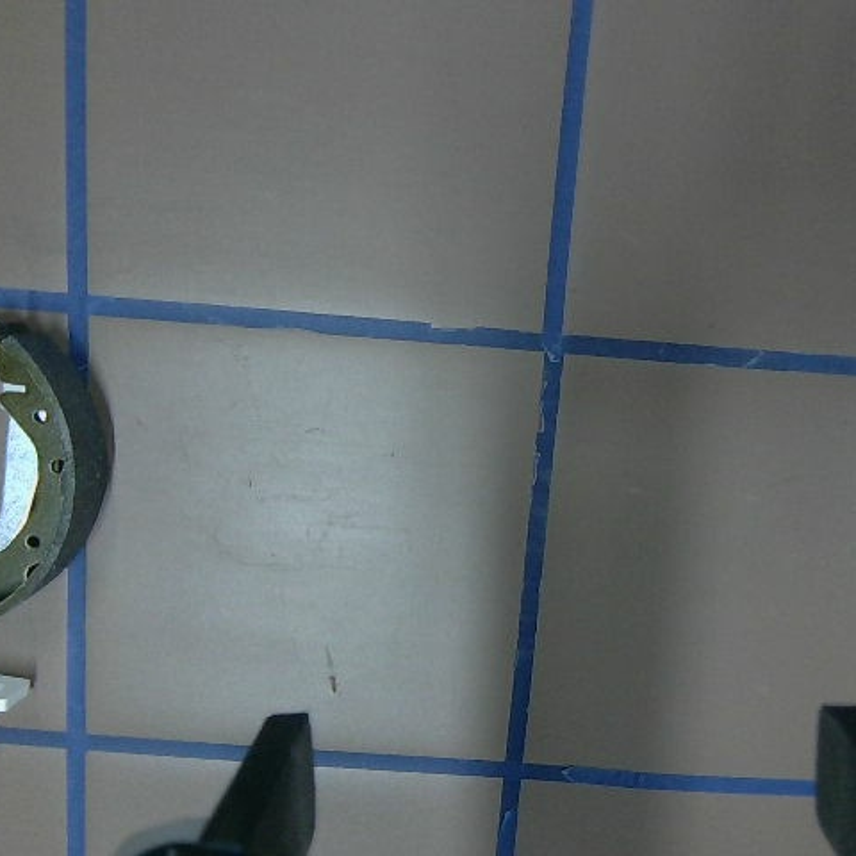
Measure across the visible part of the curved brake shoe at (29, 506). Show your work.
Real span ≈ 13.3 cm
Edge pixels: (20, 602), (47, 339)
Apparent span = √((47 - 20)² + (602 - 339)²) = 264 px
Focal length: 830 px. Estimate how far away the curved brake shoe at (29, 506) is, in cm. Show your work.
Depth = focal length · real span / apparent span = 830 · 13.3 / 264 = 41.8 cm
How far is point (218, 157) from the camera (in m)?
0.402
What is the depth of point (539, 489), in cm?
43.4
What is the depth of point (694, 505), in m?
0.437
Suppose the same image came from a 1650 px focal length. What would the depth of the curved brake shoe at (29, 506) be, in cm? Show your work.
Depth = focal length · real span / apparent span = 1650 · 13.3 / 264 = 83.1 cm
